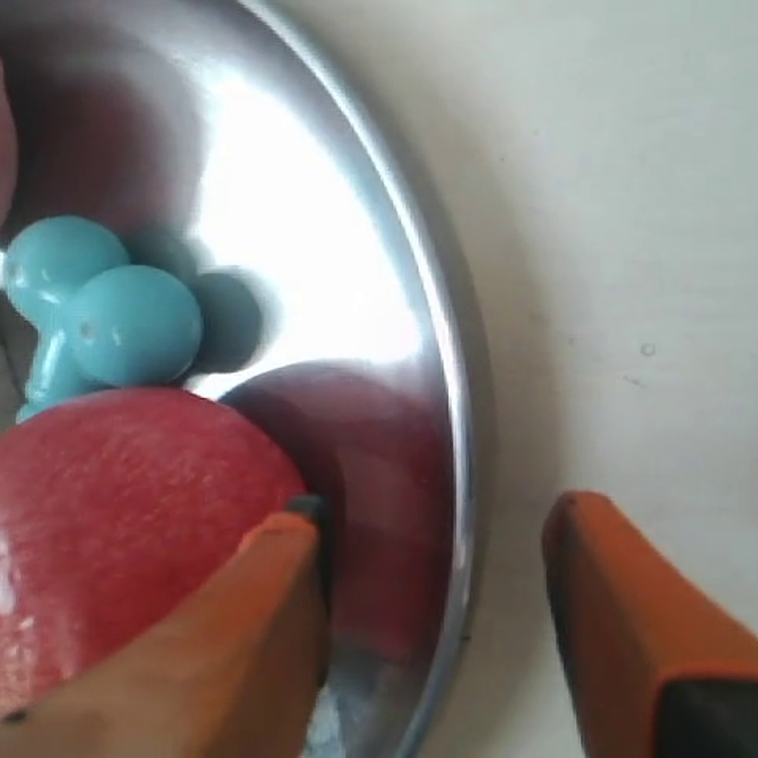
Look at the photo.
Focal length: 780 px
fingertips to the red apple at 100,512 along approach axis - 25 millimeters
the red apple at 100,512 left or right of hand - Left
